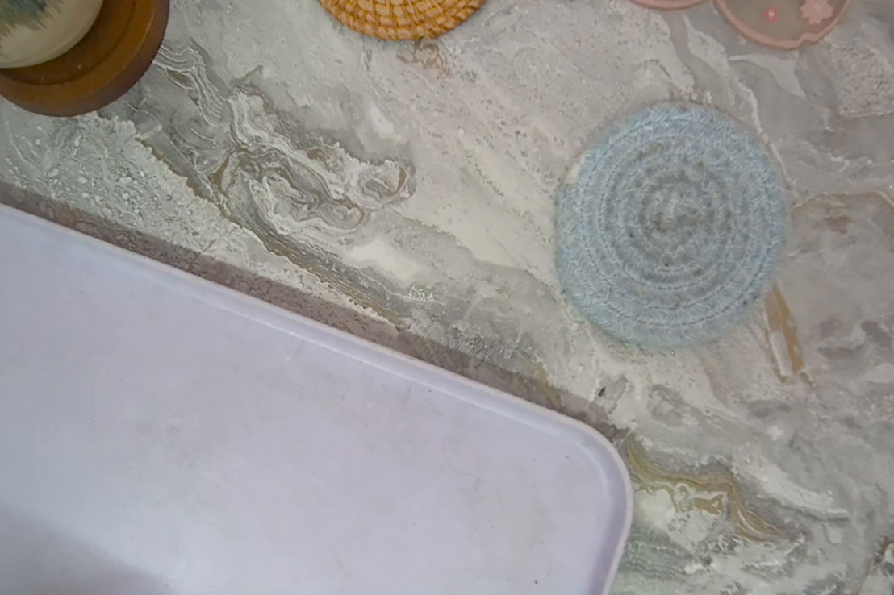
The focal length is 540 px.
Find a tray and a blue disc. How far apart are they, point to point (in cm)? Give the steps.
Tray: pixel (148, 391), depth ≈ 26.5 cm
Blue disc: pixel (673, 226), depth ≈ 25.3 cm
Offset in the image plane ≈ 26.0 cm
Depth offset = 26.5 − 25.3 = 1.2 cm
Distance = √(offset in the image plane² + depth offset²) = √(26.0² + 1.2²) = 26.0 cm
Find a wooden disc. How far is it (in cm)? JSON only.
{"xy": [124, 32], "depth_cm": 26.9}
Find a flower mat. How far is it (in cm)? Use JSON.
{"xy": [729, 0], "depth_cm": 26.3}
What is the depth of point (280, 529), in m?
0.257
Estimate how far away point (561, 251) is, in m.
0.254
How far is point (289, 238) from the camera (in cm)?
26.9
